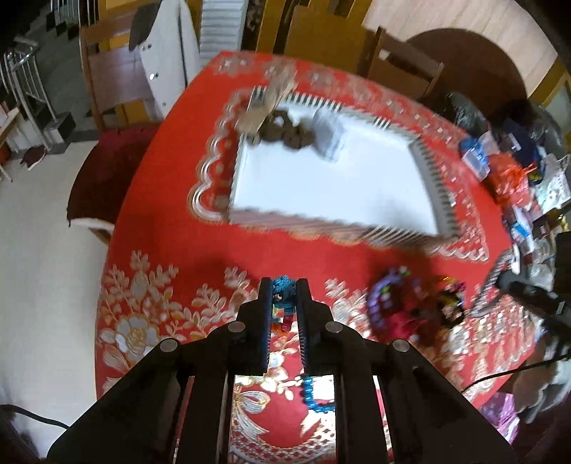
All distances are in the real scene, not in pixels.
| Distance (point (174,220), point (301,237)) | 14 centimeters. |
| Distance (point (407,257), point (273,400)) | 24 centimeters. |
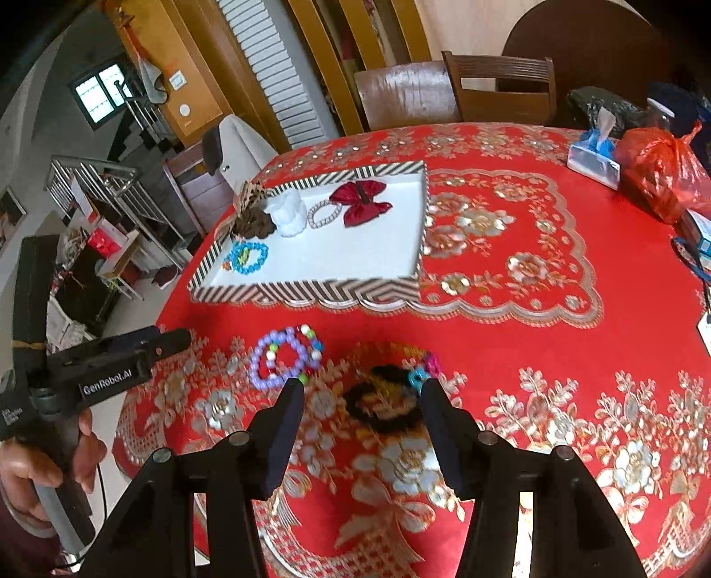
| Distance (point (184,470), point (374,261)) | 28 centimeters. |
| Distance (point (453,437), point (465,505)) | 13 centimeters. |
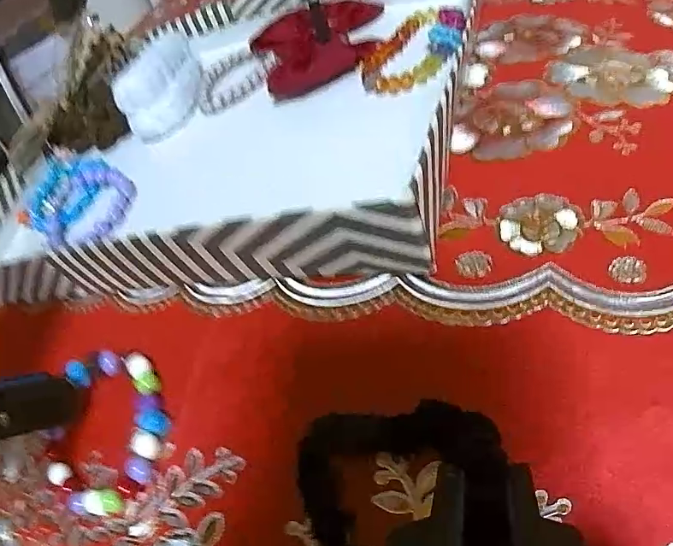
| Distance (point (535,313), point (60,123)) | 36 centimeters. |
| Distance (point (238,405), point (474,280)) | 9 centimeters. |
